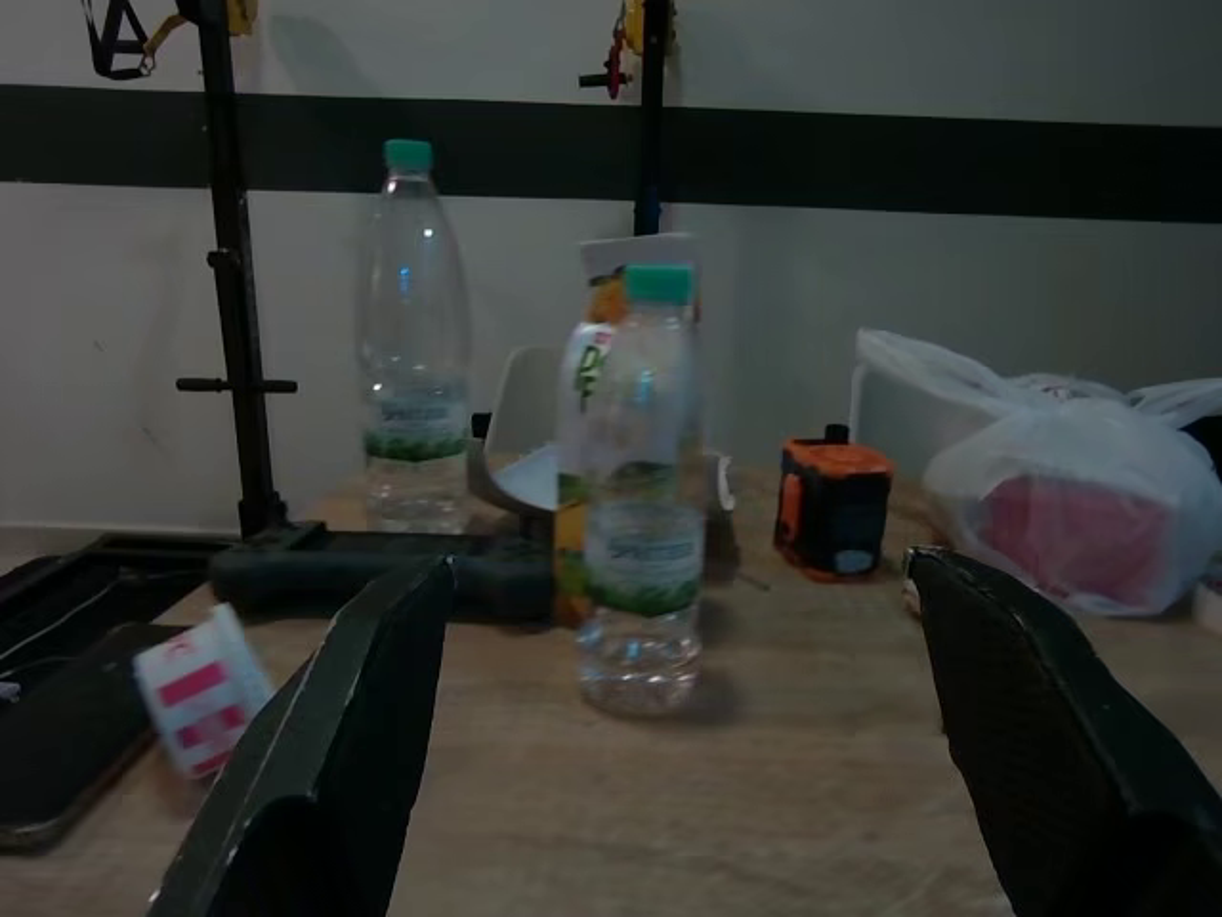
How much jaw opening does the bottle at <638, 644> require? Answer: 5.3 cm
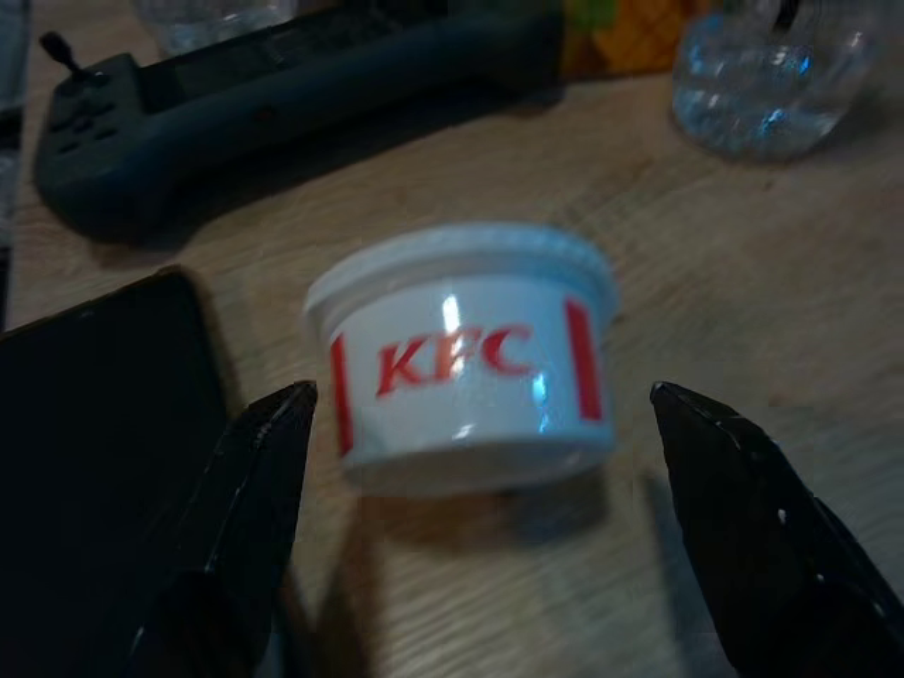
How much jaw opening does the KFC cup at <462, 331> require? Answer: 5.3 cm
